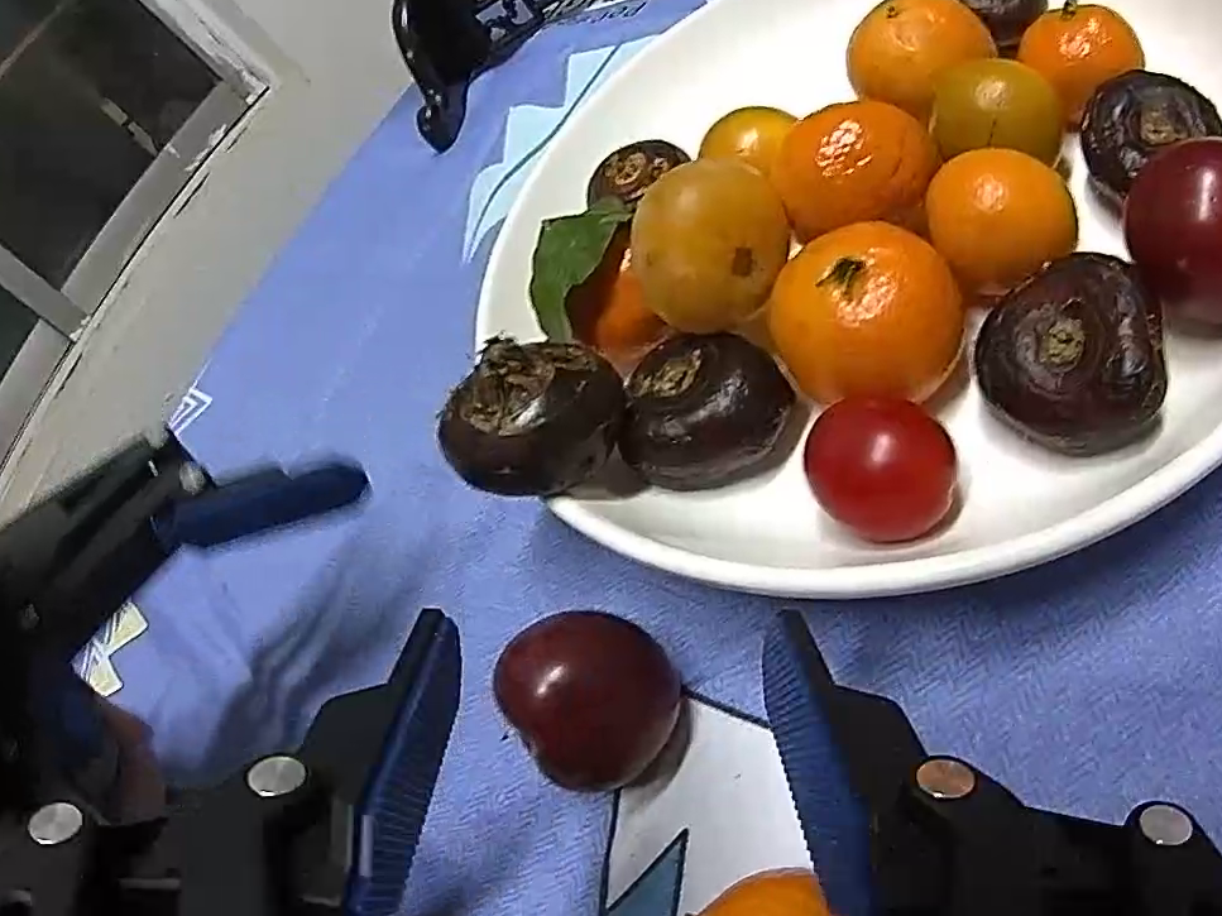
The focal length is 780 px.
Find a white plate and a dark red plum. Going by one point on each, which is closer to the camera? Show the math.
White plate: pixel (1187, 404), depth ≈ 12.3 cm
Dark red plum: pixel (589, 698), depth ≈ 15.2 cm
Depths: 12.3 < 15.2
Closer: white plate
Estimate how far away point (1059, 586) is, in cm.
13.9
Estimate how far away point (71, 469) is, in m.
1.085
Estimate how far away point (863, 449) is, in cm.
14.3
